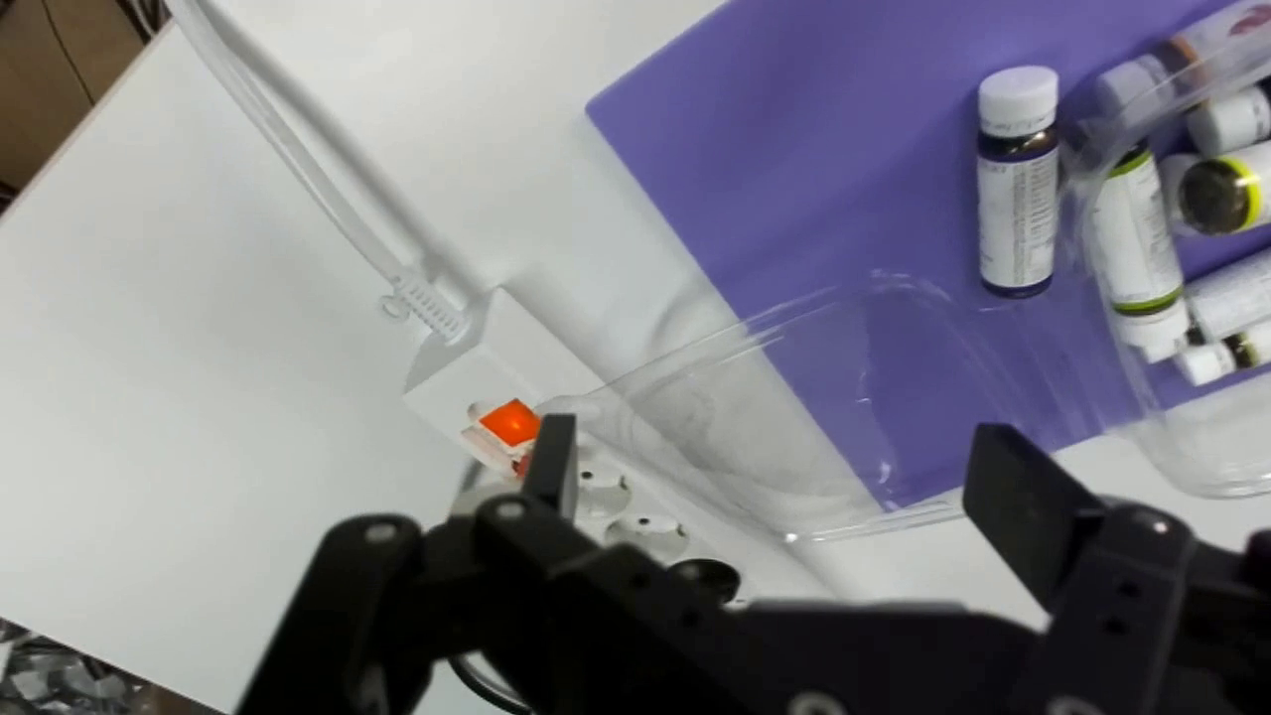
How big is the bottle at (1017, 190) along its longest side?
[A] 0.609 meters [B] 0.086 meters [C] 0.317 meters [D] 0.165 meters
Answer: [B] 0.086 meters
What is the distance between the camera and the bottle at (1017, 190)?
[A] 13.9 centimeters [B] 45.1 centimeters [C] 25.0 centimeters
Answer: [C] 25.0 centimeters
